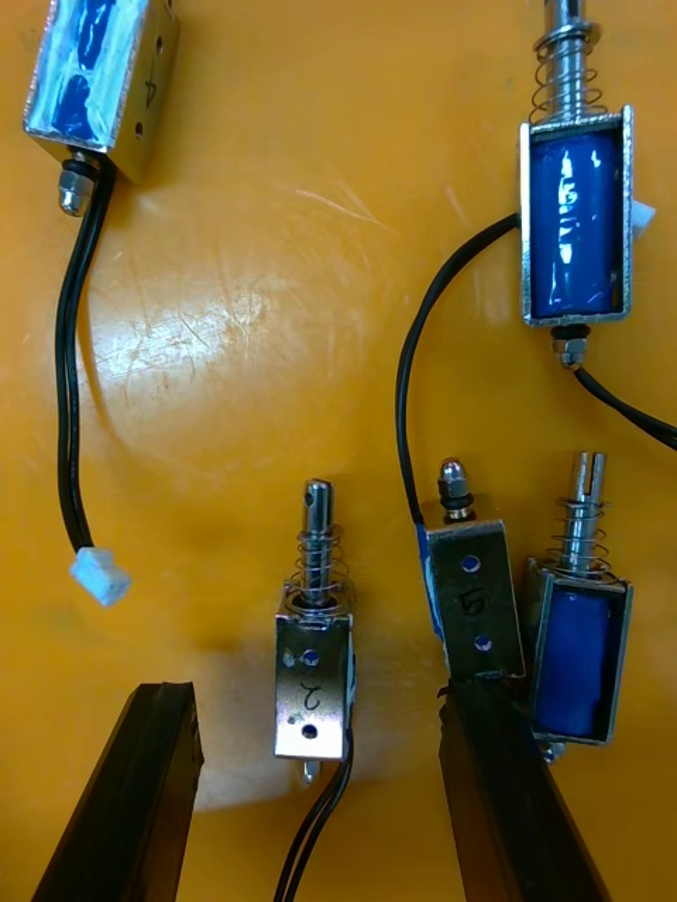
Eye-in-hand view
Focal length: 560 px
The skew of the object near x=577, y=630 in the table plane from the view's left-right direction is 86 degrees.
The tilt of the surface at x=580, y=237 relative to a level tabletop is 14 degrees.
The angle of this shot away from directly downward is 11 degrees.
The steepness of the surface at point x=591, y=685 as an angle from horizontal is 6 degrees.
